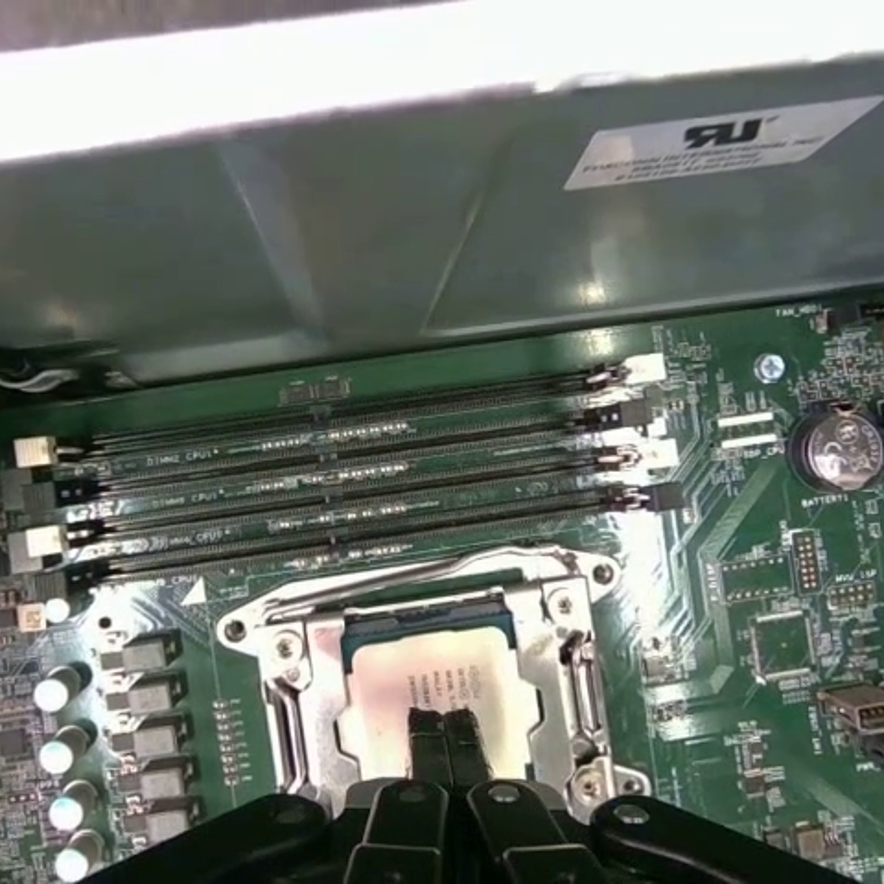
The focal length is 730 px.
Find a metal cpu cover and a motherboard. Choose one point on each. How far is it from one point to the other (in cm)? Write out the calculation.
Metal cpu cover: at (348, 658), depth ≈ 17.7 cm
Motherboard: at (107, 621), depth ≈ 18.1 cm
Difference in the image plane ≈ 6.1 cm
Depth difference = 18.1 − 17.7 = 0.4 cm
Total distance = √(difference in the image plane² + depth difference²) = √(6.1² + 0.4²) = 6.1 cm
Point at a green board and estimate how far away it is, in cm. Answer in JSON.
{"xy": [778, 590], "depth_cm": 19.0}
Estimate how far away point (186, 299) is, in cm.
12.2
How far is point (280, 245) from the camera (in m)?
0.098
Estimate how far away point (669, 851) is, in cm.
9.4
